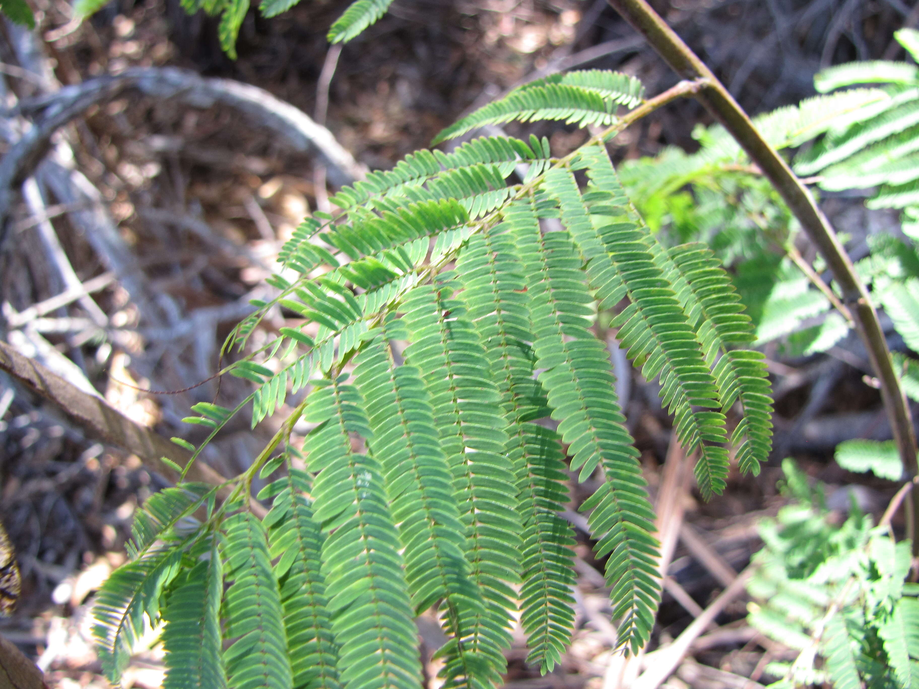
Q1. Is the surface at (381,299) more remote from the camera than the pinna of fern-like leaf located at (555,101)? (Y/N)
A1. N

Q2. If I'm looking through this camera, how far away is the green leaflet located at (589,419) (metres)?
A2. 0.117

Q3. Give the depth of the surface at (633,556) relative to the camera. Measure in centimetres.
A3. 11.6

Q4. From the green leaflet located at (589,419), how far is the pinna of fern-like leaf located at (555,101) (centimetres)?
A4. 8.0

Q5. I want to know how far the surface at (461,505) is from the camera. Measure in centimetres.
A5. 11.2

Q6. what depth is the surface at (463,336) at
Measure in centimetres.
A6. 11.7

